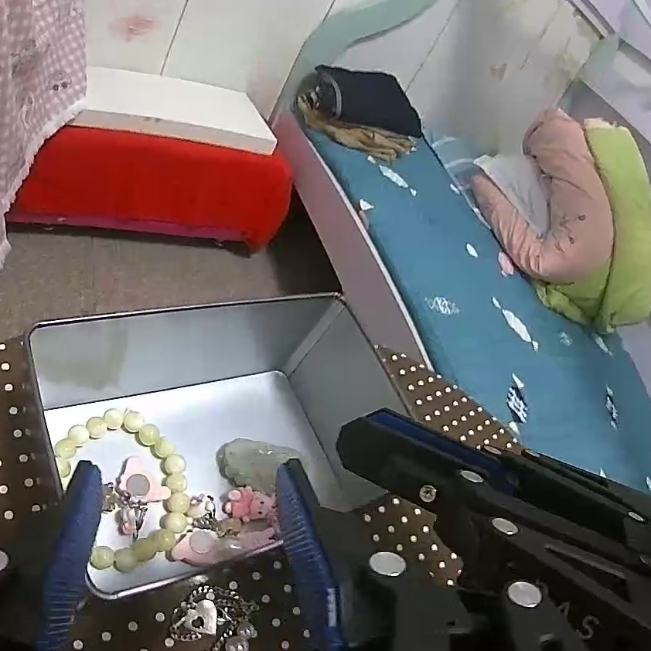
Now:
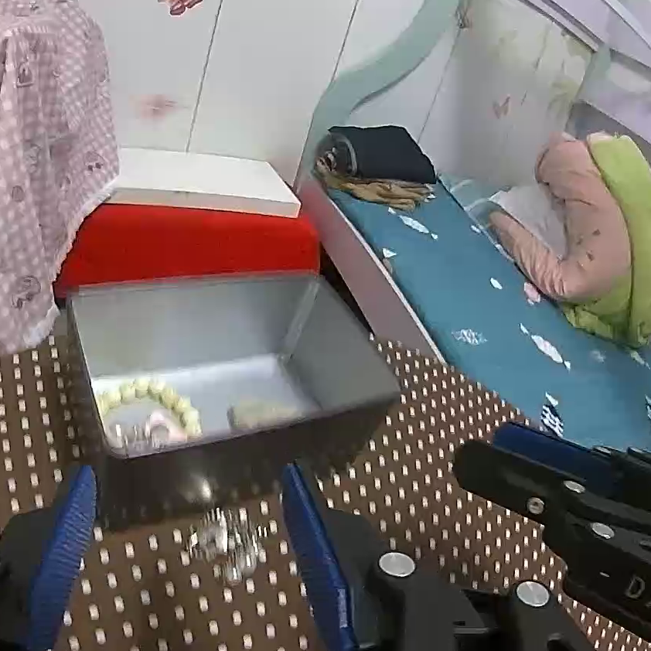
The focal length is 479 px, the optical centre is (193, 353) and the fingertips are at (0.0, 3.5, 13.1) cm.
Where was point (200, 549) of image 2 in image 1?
[185, 631]
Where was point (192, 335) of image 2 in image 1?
[178, 353]
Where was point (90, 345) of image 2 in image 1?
[47, 366]
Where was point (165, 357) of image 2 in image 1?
[145, 378]
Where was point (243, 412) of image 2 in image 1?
[237, 460]
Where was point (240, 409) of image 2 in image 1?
[233, 456]
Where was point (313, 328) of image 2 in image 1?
[321, 347]
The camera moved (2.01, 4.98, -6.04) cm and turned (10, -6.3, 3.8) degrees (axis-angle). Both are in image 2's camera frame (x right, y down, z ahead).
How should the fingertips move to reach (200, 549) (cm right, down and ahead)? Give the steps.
Match in image 1: (185, 631)
Lens distortion: too large to triangulate
Estimated depth ≈ 20.8 cm
Right of the camera ≈ 0.4 cm
Down from the camera ≈ 9.1 cm
From the fingertips = (right, down, depth) - fingertips = (0.4, 9.1, 20.8) - (0.0, 3.5, 13.1) = (0.4, 5.6, 7.7) cm
Between the fingers? no
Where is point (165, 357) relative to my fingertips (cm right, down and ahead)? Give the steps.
Match in image 1: (145, 378)
Lens distortion: small
Corrected for the turn = (145, 378) rotated by (-10, 6.3, -3.8) degrees = (202, 465)
Shift in y = 465 - 357 = 108 px
Pixels from centre = 465 - 353 = 112 px
Depth = (focal length · move down - pixels from centre · move ahead) / shift = (479 · 4.98 - 112 · (-6.04)) / 108 = (2385.42 - (-676.48)) / 108 = 3061.9 / 108 = 28.4 cm
Right of the camera = (x - centre x) · depth / focal length = (165 - 193) · 28.4 / 479 = -1.7 cm
Down from the camera = (y - centre y) · depth / focal length = (357 - 353) · 28.4 / 479 = 0.2 cm
From the fingertips = (right, down, depth) - fingertips = (-1.7, 0.2, 28.4) - (0.0, 3.5, 13.1) = (-1.7, -3.3, 15.3) cm
Between the fingers? no
